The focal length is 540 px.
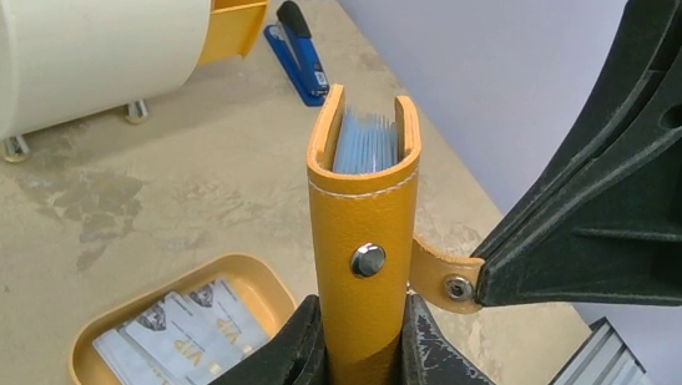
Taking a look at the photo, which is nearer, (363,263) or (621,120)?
(363,263)

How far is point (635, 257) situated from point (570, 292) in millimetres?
29

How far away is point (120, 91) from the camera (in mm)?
497

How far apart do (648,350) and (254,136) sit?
64.2 centimetres

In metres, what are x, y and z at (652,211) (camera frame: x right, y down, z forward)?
(0.105, 0.006, 0.169)

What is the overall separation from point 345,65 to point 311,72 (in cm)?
12.9

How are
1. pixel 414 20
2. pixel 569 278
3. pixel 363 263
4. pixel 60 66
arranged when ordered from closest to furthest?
1. pixel 363 263
2. pixel 569 278
3. pixel 60 66
4. pixel 414 20

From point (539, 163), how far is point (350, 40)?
37.2 centimetres

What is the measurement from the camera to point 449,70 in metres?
0.864

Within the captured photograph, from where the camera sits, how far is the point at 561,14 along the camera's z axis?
0.721 m

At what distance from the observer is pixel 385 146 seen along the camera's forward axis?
105 millimetres

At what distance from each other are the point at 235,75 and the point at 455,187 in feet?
1.163

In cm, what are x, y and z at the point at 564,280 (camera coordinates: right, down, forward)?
(7.2, 2.8, 16.4)

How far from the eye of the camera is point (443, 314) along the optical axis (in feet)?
2.122

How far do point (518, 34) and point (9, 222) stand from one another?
0.663m

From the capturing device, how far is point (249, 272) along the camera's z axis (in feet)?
1.765

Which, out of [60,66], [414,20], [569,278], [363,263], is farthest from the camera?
[414,20]

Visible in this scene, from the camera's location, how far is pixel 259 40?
31.19 inches

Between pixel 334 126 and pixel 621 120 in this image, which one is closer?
pixel 334 126

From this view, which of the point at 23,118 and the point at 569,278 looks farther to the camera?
the point at 23,118

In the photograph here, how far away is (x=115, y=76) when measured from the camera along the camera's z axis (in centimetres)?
47.0

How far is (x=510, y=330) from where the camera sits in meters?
0.686

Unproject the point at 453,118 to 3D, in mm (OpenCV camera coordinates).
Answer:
(187, -121, 877)
